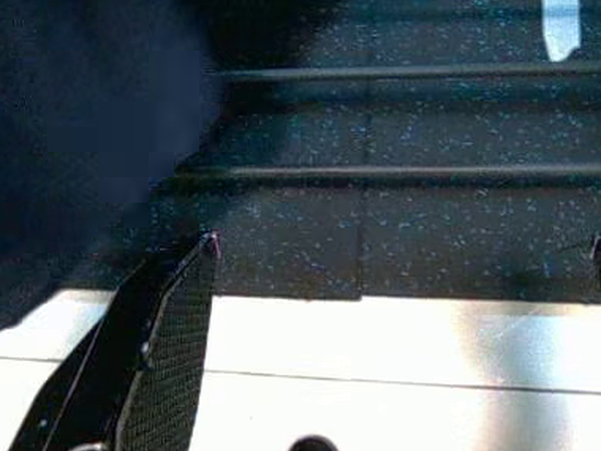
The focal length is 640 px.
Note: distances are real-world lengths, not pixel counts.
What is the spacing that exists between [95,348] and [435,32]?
76.3cm

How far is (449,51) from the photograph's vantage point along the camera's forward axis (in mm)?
761

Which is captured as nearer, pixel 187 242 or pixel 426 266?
pixel 187 242

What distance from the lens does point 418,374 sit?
690 mm

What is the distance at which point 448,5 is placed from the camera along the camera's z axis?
78.2cm

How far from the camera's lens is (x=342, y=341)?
717 millimetres

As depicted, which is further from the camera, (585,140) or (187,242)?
(585,140)

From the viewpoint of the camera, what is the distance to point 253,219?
0.76 metres

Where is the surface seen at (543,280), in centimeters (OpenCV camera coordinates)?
(25.9, 5.9, 67.1)

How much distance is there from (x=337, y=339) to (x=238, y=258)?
14.8 centimetres

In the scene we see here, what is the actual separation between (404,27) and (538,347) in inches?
16.30

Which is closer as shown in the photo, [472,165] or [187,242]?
[187,242]

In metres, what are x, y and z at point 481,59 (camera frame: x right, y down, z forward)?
(0.220, -0.201, 0.749)

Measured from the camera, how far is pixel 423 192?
28.49 inches

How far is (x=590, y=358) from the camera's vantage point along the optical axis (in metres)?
0.65

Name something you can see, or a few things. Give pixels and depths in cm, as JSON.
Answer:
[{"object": "floor tiles", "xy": [478, 416], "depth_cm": 66.6}]

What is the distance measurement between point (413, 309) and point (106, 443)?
655mm

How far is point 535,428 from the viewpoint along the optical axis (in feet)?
2.13
